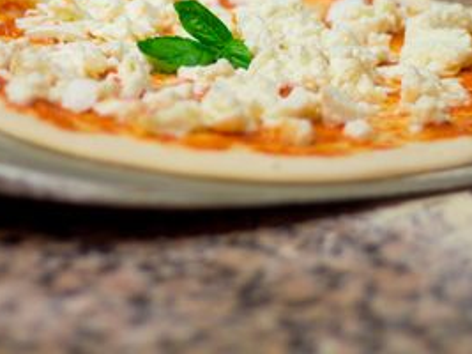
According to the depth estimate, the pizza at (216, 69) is 71 cm from the camera.
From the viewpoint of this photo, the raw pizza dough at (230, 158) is 65 cm away.
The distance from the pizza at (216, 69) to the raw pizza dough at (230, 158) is 7 cm.
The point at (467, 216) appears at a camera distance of 65 cm.
